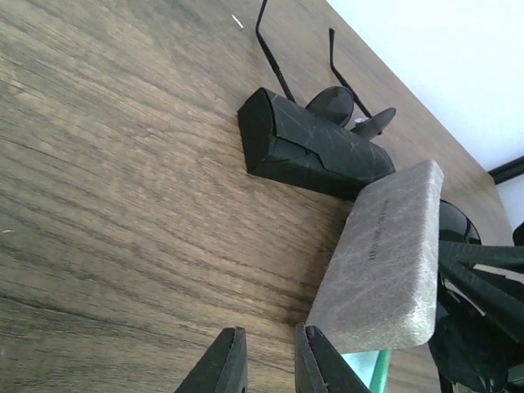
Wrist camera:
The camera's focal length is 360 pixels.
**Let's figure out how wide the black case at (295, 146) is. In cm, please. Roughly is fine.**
About 6 cm.

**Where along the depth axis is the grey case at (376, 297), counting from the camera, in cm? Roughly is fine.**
Somewhere near 18 cm.

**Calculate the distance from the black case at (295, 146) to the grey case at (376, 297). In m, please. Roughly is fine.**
It comes to 0.12 m.

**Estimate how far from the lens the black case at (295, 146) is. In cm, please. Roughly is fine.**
Looks like 24 cm.

